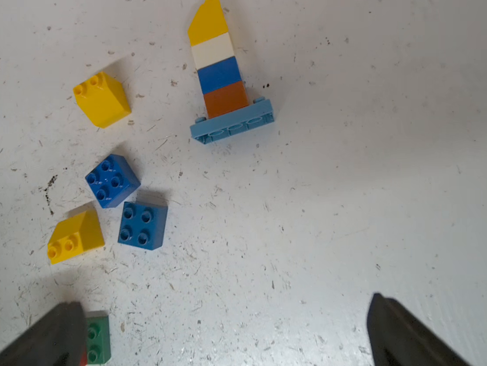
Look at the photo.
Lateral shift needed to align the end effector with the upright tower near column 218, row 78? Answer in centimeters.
left by 0.4
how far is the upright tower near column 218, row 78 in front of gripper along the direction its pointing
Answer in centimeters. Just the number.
16.6
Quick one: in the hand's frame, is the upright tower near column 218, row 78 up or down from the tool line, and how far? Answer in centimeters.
up by 3.3
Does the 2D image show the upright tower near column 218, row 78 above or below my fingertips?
above
